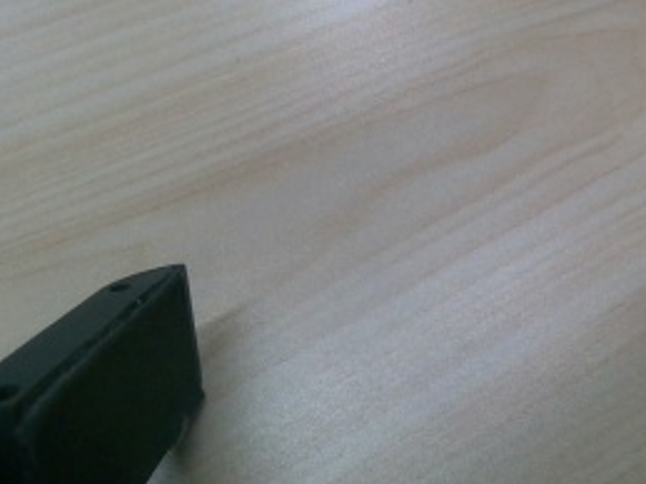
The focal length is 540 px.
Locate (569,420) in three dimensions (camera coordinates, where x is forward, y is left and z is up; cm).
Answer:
(10.5, -5.1, -3.7)

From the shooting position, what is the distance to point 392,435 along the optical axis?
111 millimetres

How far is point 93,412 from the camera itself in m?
0.07

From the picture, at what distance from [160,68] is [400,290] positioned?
0.304 ft

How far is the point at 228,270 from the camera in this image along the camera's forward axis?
5.12 inches

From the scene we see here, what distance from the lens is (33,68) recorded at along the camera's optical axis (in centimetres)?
16.2

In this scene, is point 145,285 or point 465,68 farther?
point 465,68

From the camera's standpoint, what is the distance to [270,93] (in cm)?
15.1

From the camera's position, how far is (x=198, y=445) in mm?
102

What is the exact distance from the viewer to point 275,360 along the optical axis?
12.0cm

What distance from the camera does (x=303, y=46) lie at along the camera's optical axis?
0.517 ft

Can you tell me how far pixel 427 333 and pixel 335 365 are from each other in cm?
2.1

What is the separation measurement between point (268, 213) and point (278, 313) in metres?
0.03

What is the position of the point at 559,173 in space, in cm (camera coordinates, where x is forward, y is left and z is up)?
(13.1, -6.0, 1.8)

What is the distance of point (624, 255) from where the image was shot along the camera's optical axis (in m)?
0.12

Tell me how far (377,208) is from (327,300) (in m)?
0.03

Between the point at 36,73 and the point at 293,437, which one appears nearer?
the point at 293,437

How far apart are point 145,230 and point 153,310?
6.2 centimetres

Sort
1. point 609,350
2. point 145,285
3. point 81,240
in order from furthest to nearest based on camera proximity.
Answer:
point 81,240 → point 609,350 → point 145,285

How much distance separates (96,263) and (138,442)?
2.74 inches

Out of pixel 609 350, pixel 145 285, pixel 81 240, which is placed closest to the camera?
pixel 145 285

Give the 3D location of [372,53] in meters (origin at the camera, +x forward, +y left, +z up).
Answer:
(0.155, -0.015, 0.054)

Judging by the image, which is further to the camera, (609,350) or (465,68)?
(465,68)
